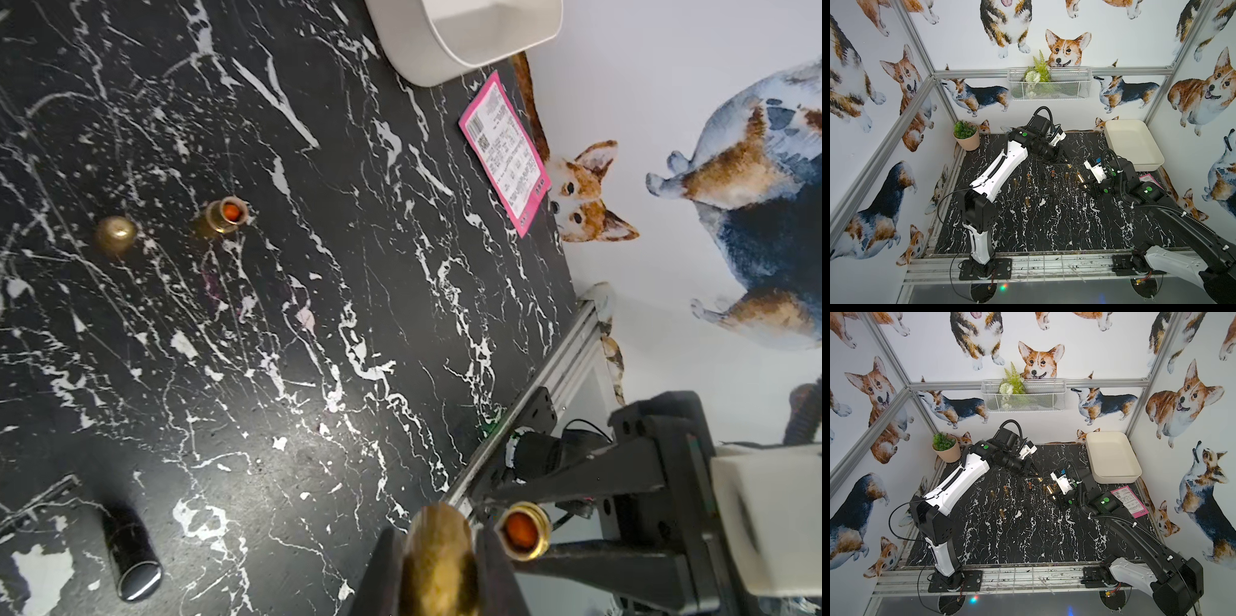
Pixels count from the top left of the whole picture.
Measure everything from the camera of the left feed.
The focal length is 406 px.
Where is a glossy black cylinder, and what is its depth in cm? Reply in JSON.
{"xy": [130, 553], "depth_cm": 21.6}
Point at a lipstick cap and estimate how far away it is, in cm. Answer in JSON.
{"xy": [439, 588], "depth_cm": 7.7}
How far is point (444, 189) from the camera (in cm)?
45.7
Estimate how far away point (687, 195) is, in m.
0.541
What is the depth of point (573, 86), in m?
0.559
